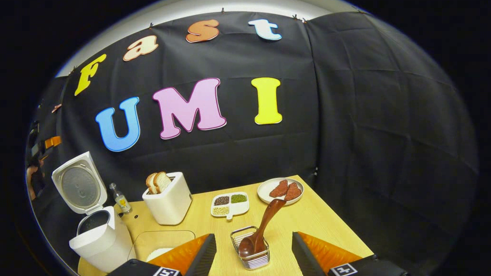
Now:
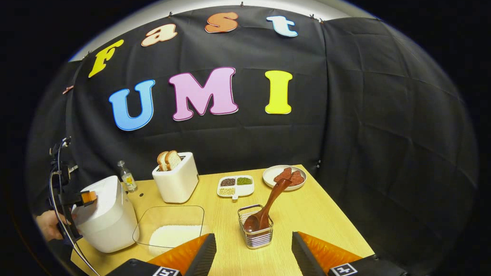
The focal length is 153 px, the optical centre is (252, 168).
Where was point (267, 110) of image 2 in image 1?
[257, 121]
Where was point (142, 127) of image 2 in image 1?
[130, 147]
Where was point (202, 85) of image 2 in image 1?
[187, 100]
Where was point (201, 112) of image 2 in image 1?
[188, 128]
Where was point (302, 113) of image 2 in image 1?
[293, 121]
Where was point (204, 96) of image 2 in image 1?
[190, 111]
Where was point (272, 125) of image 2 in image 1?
[264, 137]
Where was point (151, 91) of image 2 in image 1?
[136, 109]
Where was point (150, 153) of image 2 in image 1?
[140, 174]
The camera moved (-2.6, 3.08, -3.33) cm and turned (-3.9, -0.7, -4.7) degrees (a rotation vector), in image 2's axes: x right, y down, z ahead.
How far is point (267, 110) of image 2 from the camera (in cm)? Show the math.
In image 1: (257, 121)
Lens distortion: too large to triangulate
Depth ≈ 80.2 cm
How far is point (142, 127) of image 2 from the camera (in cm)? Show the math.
In image 1: (130, 147)
Lens distortion: too large to triangulate
Depth ≈ 69.2 cm
